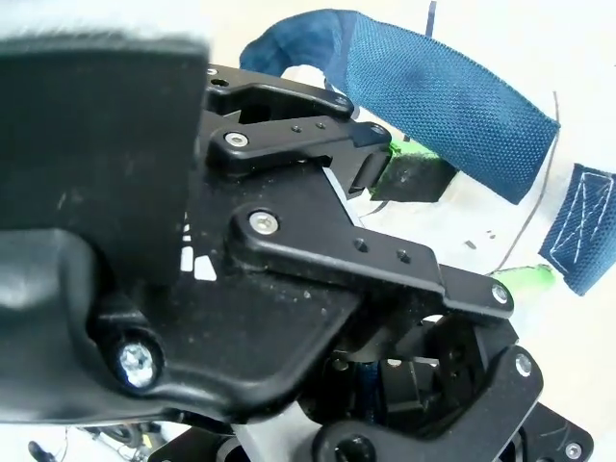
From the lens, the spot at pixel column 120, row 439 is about 76 cm away.
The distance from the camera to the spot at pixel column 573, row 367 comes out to 34 cm.
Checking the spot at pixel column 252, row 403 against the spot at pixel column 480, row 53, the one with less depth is the spot at pixel column 252, row 403.
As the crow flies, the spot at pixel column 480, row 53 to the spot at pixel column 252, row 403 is 34 cm.
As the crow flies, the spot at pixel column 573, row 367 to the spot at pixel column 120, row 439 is 102 cm.
